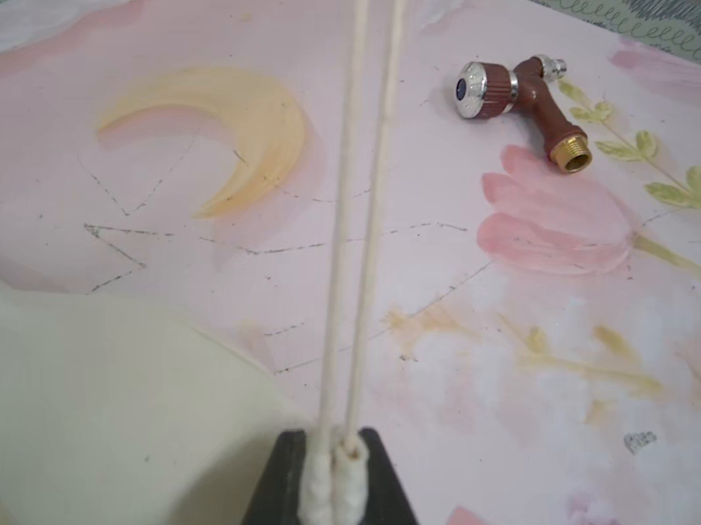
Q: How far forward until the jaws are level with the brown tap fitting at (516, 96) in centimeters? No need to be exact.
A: 27 cm along the approach axis.
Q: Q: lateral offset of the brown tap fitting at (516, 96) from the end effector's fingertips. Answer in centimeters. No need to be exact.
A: For the brown tap fitting at (516, 96): 14 cm right.
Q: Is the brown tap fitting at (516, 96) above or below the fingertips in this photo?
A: In the photo, the brown tap fitting at (516, 96) is above the fingertips.
